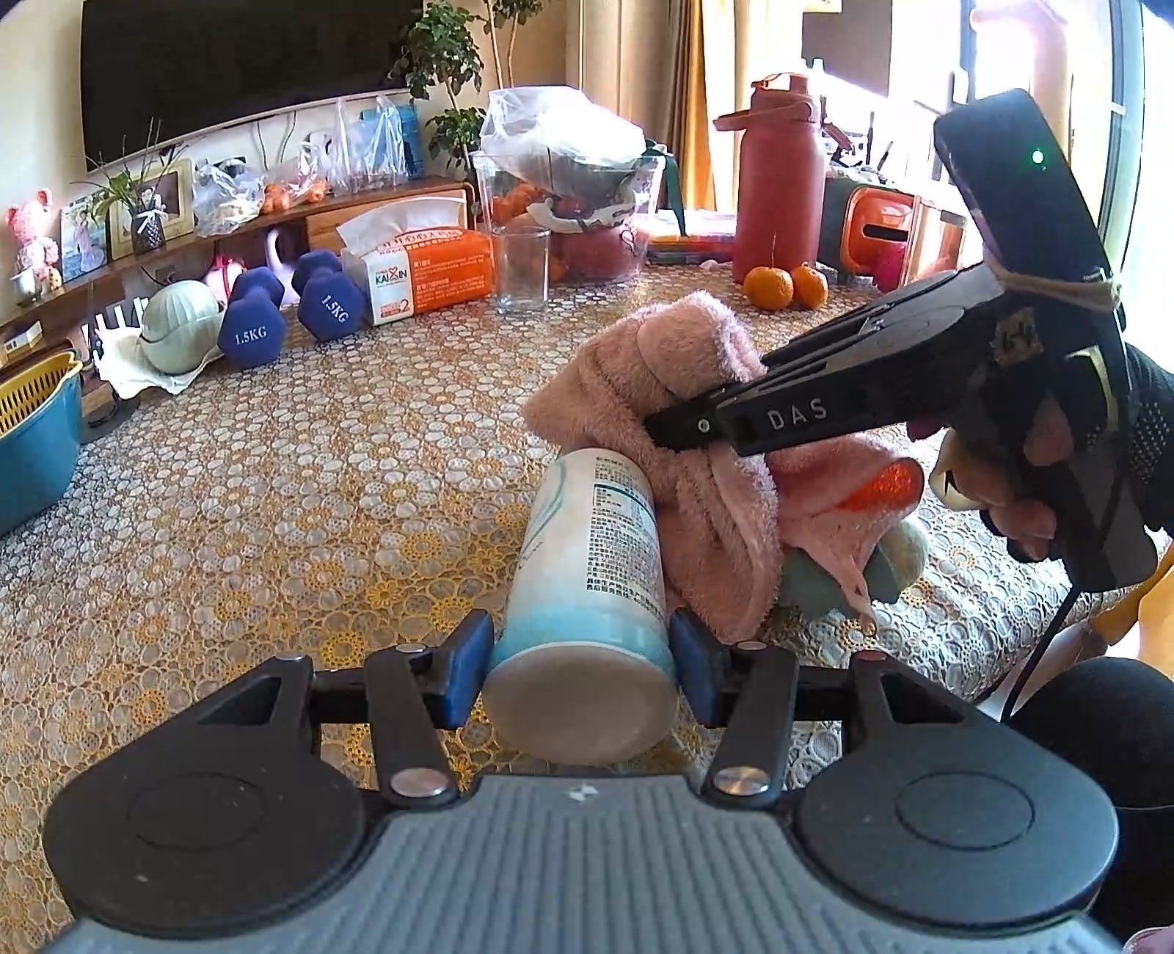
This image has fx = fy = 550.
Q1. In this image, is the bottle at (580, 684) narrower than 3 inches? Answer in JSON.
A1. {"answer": true}

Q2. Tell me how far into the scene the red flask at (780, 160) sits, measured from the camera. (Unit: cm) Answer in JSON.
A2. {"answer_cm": 48.4}

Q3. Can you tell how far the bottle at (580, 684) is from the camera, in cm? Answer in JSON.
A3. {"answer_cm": 11.1}

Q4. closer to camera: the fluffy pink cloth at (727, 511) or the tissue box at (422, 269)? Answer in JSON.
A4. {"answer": "fluffy pink cloth"}

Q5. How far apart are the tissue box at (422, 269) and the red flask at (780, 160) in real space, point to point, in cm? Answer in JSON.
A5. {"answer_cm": 38.9}

